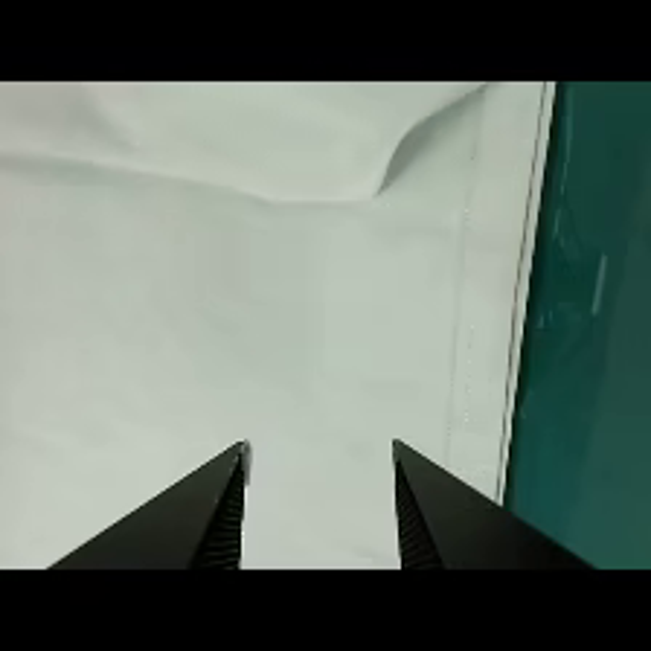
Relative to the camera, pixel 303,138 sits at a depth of 25.9 centimeters.
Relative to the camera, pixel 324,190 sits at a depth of 26.4 centimeters.
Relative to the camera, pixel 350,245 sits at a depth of 27.0 centimeters.
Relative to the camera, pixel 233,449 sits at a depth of 16.1 centimeters.
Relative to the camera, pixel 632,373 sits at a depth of 25.7 centimeters.
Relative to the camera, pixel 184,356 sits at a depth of 31.0 centimeters.
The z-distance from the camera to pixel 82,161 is 28.9 centimeters.
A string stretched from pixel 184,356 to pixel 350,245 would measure 9.4 centimeters.
